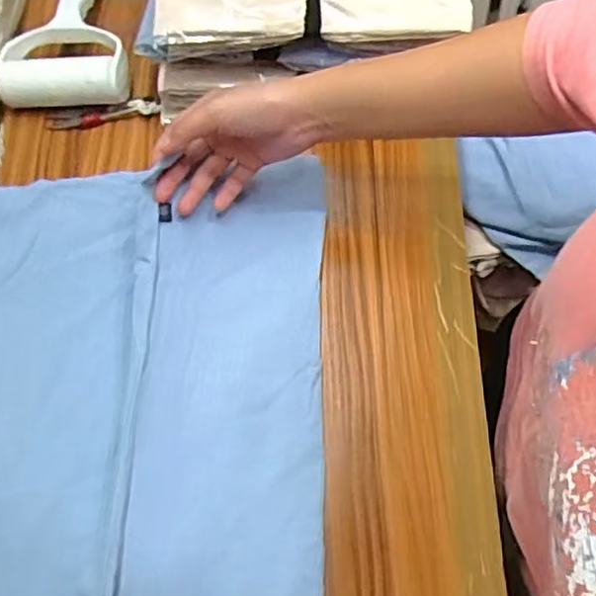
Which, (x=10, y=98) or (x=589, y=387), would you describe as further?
(x=10, y=98)

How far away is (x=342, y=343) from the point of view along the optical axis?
1.649 ft

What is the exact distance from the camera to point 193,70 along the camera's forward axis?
54.2cm

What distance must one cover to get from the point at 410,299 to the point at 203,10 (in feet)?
0.940

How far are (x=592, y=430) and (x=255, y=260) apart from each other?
329 millimetres

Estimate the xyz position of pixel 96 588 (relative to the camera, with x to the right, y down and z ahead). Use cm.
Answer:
(-13.8, 19.8, 42.9)

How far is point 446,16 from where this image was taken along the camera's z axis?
0.493 m

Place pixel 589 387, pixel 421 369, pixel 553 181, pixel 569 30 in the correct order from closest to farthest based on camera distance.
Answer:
1. pixel 589 387
2. pixel 569 30
3. pixel 421 369
4. pixel 553 181

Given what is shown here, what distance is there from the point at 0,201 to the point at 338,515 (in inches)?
15.39

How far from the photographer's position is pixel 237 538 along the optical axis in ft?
1.428

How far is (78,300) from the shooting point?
1.699ft

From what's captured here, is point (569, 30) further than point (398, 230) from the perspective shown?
No

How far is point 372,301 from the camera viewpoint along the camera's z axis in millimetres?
521

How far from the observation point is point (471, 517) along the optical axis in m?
0.462

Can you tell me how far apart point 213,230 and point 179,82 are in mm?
139

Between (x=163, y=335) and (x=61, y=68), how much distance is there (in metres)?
0.272

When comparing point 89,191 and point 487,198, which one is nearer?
point 89,191

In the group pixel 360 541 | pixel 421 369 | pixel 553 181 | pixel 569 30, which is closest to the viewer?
pixel 569 30

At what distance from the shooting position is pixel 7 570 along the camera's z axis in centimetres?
43.6

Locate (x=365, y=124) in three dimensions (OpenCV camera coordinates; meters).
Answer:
(0.048, -0.123, 0.437)

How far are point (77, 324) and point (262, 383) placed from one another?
16.2cm

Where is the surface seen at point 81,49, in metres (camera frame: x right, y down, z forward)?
(-0.206, -0.236, 0.590)

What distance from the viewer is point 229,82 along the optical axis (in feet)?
1.807
